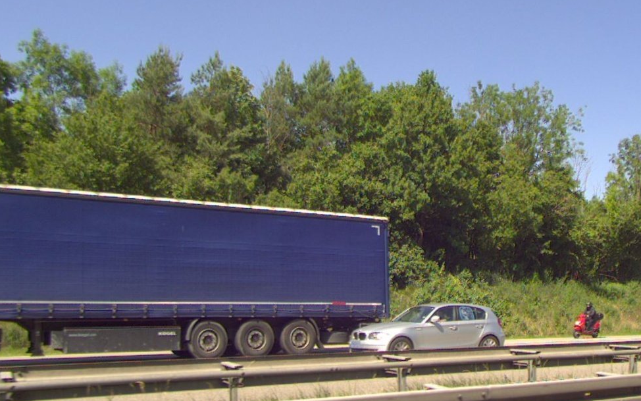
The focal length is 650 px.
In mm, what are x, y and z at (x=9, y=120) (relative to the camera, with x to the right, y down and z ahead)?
(-14327, -3425, 31601)

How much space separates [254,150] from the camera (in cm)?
3732

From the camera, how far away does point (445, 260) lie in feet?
129

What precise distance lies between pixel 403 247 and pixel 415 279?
1.03m

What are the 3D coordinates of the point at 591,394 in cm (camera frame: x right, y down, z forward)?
(229, 156, 520)

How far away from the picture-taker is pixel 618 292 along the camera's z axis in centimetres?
4041

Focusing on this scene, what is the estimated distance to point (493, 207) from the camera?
39.4 m

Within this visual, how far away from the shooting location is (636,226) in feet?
142

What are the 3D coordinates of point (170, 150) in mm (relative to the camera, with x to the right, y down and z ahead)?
(-7881, -2437, 35333)

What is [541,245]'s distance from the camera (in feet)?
133

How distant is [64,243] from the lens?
1560cm

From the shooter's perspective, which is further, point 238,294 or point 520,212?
point 520,212

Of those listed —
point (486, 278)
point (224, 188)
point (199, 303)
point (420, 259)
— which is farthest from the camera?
point (486, 278)

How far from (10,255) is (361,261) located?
363 inches

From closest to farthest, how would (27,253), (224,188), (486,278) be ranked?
(27,253)
(224,188)
(486,278)

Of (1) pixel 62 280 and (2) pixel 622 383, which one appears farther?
(1) pixel 62 280

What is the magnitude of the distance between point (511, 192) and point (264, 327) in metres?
24.6

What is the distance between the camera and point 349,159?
3707 cm

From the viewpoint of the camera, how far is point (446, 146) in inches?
1472

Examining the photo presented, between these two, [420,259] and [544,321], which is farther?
[420,259]

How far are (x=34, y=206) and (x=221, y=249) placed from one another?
4504 millimetres

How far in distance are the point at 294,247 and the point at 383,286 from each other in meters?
3.08

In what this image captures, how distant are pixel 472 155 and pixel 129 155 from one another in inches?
776
